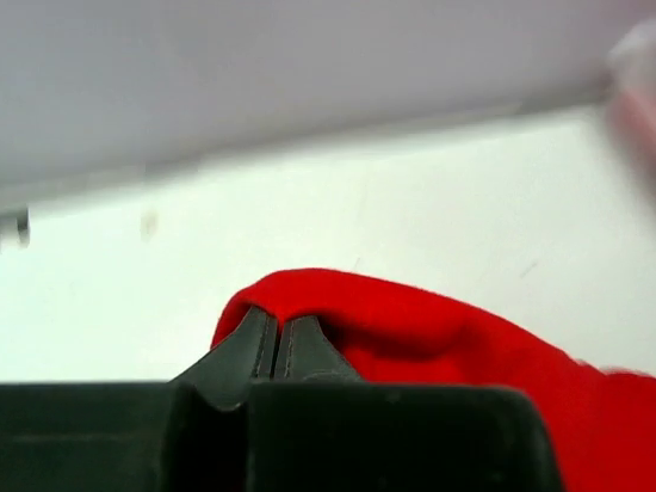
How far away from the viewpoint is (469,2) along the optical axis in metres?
0.532

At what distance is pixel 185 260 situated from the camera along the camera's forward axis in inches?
21.78

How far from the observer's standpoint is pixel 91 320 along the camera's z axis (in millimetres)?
513

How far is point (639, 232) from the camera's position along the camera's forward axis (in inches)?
23.44

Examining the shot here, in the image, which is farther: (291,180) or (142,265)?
(291,180)

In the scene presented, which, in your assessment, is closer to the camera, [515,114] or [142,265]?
[142,265]

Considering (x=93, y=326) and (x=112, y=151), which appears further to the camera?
(x=112, y=151)

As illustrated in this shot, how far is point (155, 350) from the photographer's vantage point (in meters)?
0.499

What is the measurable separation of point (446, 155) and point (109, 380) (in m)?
0.500

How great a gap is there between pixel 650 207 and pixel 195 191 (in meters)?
0.585

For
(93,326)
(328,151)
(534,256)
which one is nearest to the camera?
(93,326)

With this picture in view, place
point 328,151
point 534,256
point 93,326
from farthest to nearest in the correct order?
1. point 328,151
2. point 534,256
3. point 93,326

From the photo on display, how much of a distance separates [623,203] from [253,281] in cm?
48.0

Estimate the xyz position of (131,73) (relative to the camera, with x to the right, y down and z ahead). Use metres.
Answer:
(-0.213, -0.187, 0.498)

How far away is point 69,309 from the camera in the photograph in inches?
20.40

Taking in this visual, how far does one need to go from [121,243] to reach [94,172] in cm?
12.0

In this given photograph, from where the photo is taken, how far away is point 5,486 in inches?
1.15

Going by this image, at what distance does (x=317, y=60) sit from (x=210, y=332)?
1.100 feet

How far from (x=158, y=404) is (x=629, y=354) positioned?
1.971 feet

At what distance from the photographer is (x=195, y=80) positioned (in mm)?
528

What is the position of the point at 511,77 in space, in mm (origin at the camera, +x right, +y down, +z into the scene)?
(248, -229, 649)

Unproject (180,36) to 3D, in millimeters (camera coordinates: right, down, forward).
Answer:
(-152, -217, 477)

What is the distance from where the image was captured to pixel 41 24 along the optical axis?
43.0 centimetres
